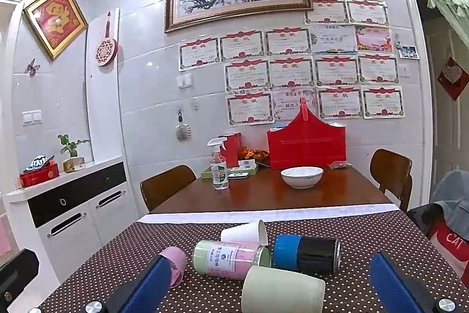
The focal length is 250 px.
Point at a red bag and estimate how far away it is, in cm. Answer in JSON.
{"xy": [307, 147], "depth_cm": 125.3}
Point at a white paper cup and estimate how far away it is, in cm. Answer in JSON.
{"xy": [244, 233], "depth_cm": 48.7}
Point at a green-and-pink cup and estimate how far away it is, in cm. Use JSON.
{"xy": [230, 260], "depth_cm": 39.6}
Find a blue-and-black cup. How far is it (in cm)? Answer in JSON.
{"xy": [305, 254], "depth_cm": 40.2}
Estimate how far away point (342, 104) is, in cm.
137.2
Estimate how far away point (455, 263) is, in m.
0.536
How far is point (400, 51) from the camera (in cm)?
123.1
